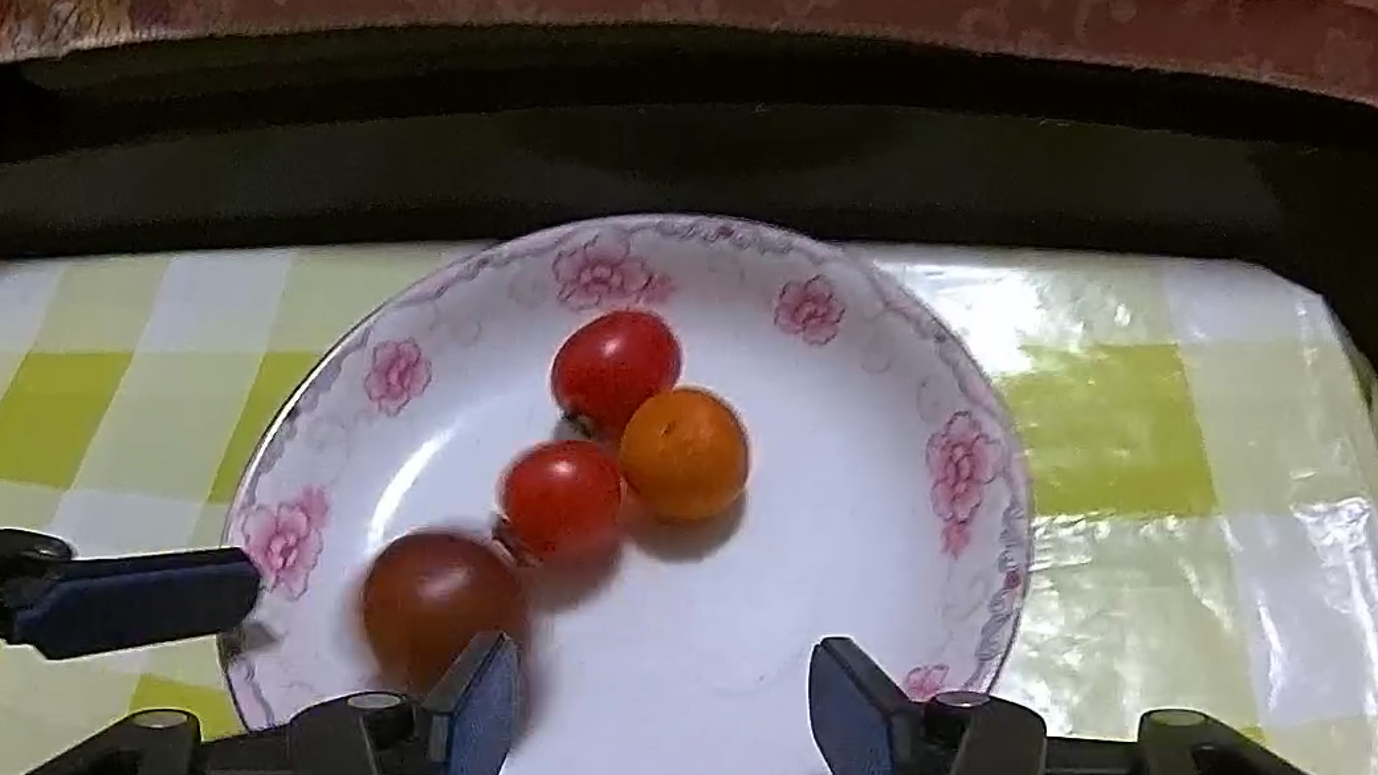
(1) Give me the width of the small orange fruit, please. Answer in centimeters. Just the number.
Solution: 3.0
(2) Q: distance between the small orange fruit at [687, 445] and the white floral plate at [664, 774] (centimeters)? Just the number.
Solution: 7.4
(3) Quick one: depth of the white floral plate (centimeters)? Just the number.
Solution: 19.6
